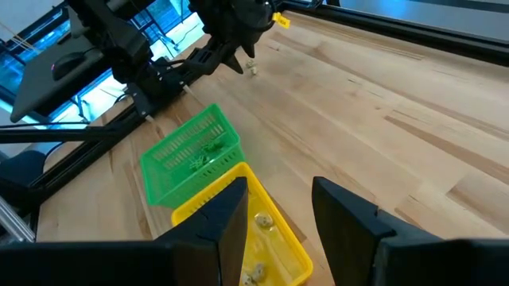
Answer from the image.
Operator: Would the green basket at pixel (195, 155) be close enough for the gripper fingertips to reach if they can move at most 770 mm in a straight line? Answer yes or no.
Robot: Yes.
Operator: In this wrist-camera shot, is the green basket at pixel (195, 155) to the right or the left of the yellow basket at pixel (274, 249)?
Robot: left
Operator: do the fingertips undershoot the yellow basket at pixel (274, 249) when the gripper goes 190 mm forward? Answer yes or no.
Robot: No.
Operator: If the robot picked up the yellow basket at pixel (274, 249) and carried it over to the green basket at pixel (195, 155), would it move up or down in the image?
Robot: up
